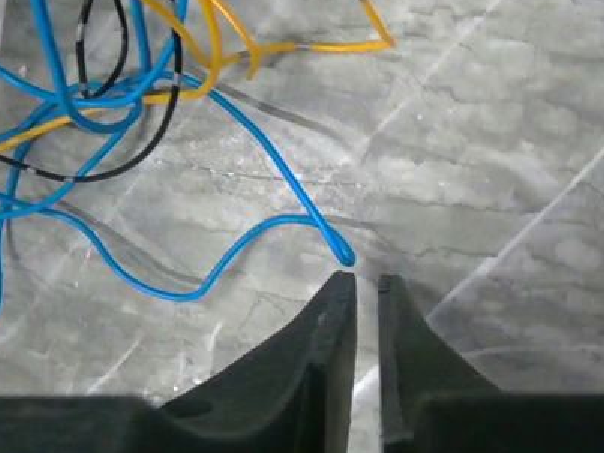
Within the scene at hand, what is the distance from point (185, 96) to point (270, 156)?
0.03 m

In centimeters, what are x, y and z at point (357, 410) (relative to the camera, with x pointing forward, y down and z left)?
(17.3, 4.8, -1.5)

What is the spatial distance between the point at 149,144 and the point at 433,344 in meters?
0.10

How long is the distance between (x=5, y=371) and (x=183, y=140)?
100mm

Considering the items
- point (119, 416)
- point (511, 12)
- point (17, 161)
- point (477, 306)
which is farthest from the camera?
point (17, 161)

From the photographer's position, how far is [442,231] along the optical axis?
0.493 feet

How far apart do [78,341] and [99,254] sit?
0.03m

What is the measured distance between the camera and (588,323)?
0.14 m

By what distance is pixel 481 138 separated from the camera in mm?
141

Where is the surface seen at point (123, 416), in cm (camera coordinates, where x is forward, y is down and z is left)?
(3.5, 1.0, 0.9)

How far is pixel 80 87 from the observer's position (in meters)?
0.17

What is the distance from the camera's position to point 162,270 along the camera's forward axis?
180 mm

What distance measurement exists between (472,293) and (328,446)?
7.2cm

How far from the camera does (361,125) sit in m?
0.15

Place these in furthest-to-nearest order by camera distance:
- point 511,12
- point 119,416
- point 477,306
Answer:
point 477,306 > point 511,12 > point 119,416

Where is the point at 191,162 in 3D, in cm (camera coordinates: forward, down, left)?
(16.7, -1.6, 2.7)

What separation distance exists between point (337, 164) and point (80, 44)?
71 millimetres

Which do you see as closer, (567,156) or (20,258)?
(567,156)

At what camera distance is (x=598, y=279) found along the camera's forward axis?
14.1 centimetres

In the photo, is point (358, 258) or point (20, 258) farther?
point (20, 258)

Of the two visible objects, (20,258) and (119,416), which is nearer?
(119,416)

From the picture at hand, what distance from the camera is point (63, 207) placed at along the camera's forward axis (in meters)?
0.18

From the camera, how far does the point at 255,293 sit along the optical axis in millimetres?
173
